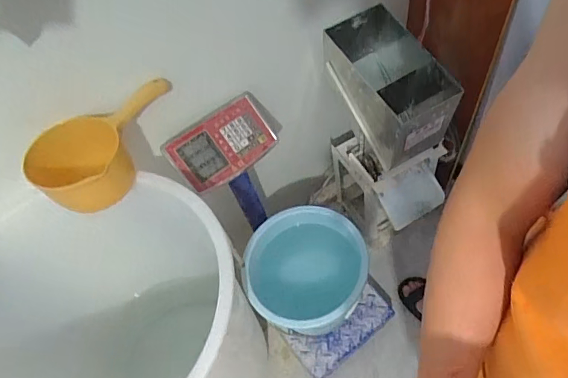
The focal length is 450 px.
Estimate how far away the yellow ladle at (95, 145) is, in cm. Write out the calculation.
Opposite edges: (23, 158), (171, 88)
Actual size ≈ 32.8 cm
Size in pixels = sqrt((171 - 23)^2 + (158 - 88)^2) = 164 px
Distance = focal length * actual size / size in pixels = 450 * 32.8 / 164 = 90.0 cm
